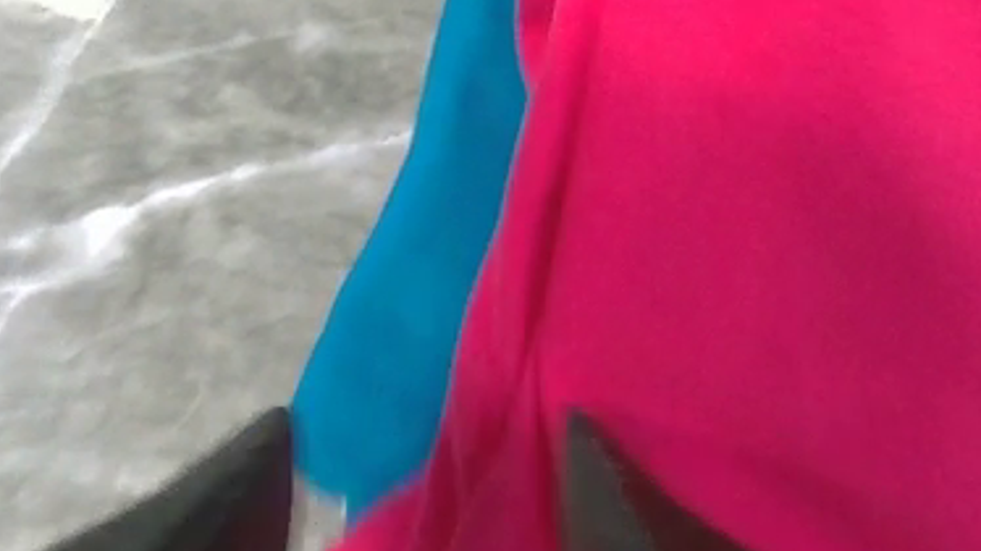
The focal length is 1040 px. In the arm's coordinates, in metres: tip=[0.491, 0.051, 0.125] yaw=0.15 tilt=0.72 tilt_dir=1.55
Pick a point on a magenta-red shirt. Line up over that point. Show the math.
Magenta-red shirt: at (914, 156)
Spot straight below the gripper: (394, 349)
Gap right in the image ≈ 0.079 m
Gap up in the image ≈ 0.041 m
Image right, in the arm's axes = (cos(yaw), sin(yaw)) = (cos(0.15), sin(0.15)) = (0.989, 0.149)
Image up, in the arm's axes = (-sin(yaw), cos(yaw)) = (-0.149, 0.989)
Move = gap right × image right + gap up × image up = 0.079 × (0.989, 0.149) + 0.041 × (-0.149, 0.989) = (0.072, 0.052) m
Target = tip + move = (0.491, 0.051) + (0.072, 0.052) = (0.563, 0.103) m
Length of the move = √(0.072² + 0.052²) = 0.089 m
Lined up already (within 0.02 m)? 0.089 ≥ 0.02, so no
